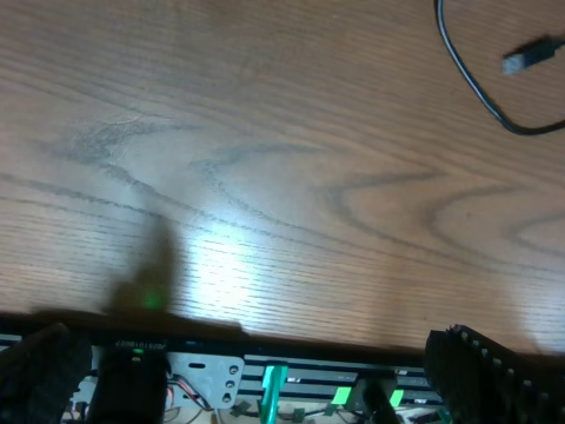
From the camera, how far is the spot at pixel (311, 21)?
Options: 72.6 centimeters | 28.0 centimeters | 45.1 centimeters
28.0 centimeters
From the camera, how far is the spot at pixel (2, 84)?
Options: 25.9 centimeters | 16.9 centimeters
25.9 centimeters
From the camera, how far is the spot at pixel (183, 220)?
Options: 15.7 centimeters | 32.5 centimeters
32.5 centimeters
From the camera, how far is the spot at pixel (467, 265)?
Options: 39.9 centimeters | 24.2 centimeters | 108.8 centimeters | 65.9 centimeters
39.9 centimeters
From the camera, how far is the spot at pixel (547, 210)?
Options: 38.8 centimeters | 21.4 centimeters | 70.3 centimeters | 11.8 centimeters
38.8 centimeters
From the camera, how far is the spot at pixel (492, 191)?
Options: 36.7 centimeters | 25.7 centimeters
36.7 centimeters
